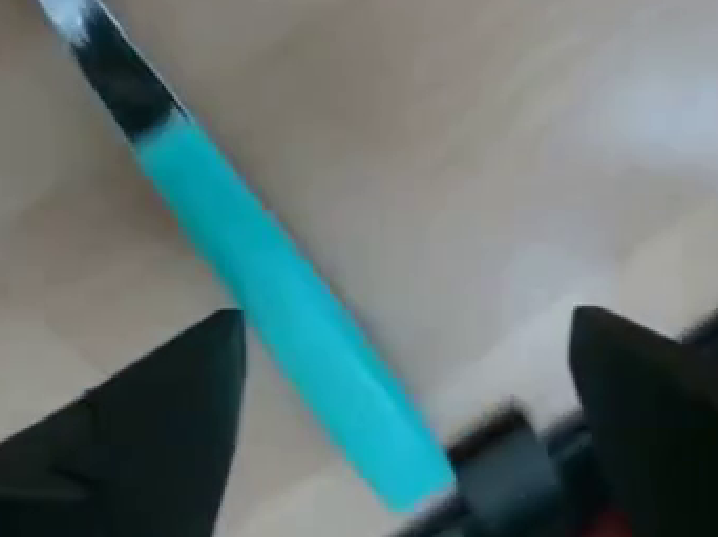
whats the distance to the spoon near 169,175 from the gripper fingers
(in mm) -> 47
